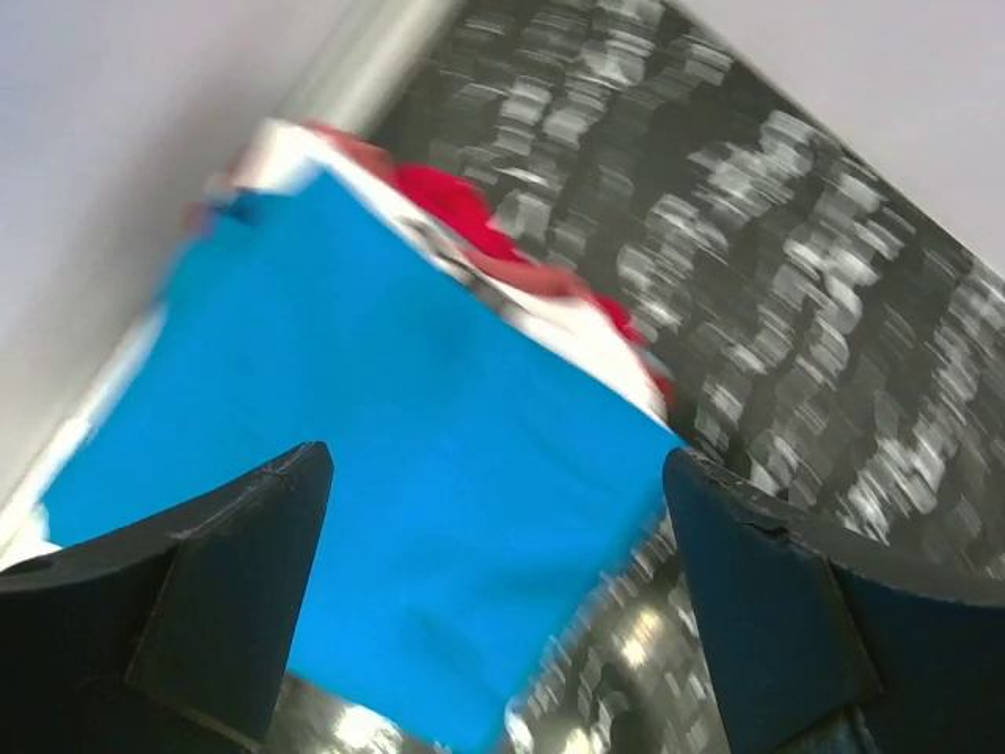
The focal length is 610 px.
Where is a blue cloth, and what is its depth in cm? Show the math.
Location: (497, 478)
Endpoints: (160, 335), (563, 624)
Size in pixels = √((563 − 160)² + (624 − 335)²) = 496 px
Physical size ≈ 23.1 cm
Depth = focal length × physical size ÷ size in pixels = 610 × 23.1 ÷ 496 = 28.4 cm
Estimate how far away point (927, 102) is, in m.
0.428
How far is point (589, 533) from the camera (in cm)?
29.5
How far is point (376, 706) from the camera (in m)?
0.284
